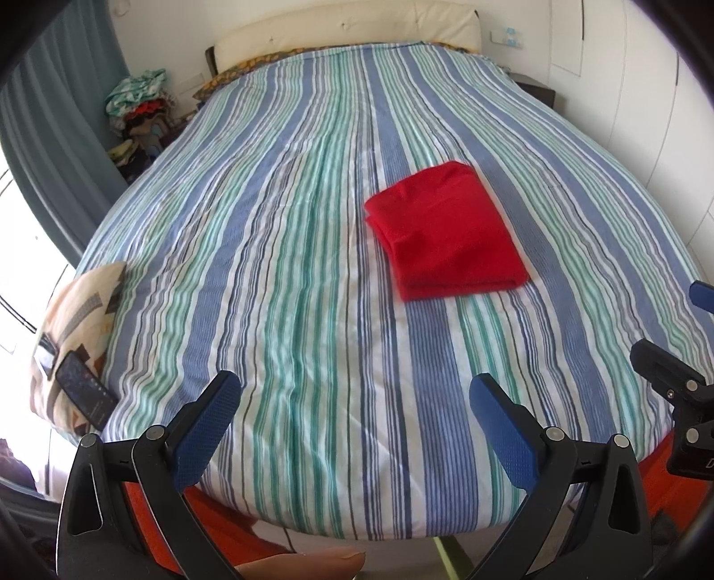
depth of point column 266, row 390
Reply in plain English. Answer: Looks like 30.2 centimeters.
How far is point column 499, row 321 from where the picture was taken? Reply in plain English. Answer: Looks like 30.5 centimeters.
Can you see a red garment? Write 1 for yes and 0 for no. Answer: 1
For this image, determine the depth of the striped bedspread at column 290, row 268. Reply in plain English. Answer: It's about 40.1 centimeters away.
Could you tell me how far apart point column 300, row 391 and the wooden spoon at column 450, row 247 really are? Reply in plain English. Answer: I don't see any wooden spoon in this image.
